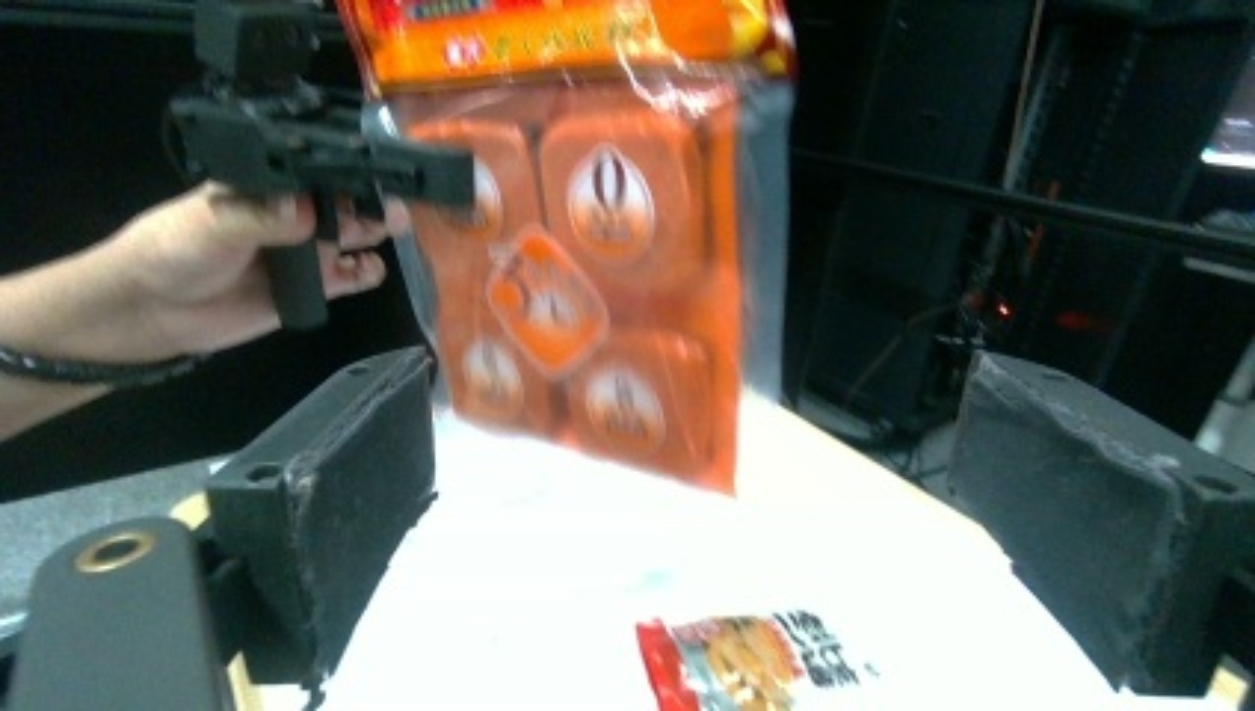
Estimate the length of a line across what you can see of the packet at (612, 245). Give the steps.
True span ≈ 15.8 cm
Edge pixels: (415, 245), (785, 245)
Span in the image = 785 - 415 = 370 px
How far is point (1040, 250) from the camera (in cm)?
188.8
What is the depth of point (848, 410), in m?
1.81
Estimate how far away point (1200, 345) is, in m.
1.65
